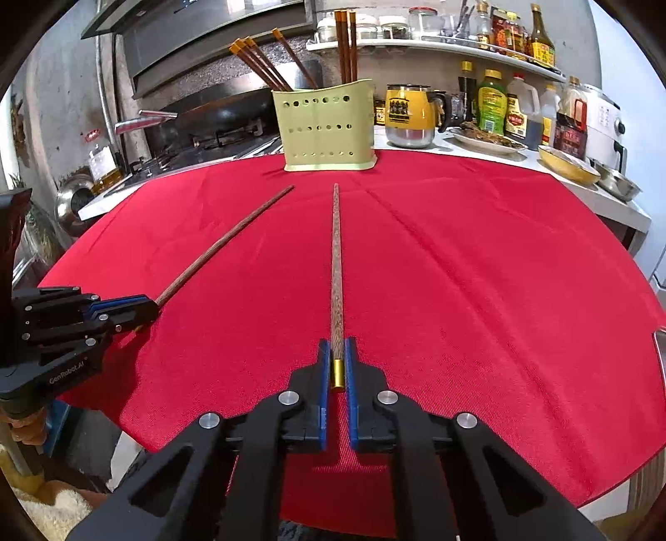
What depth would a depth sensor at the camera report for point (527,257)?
0.175 m
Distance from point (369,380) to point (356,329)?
0.055 m
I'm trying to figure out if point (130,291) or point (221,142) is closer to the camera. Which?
point (130,291)
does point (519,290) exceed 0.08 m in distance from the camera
yep
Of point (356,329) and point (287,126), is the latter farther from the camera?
yep
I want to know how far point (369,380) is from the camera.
0.091 m
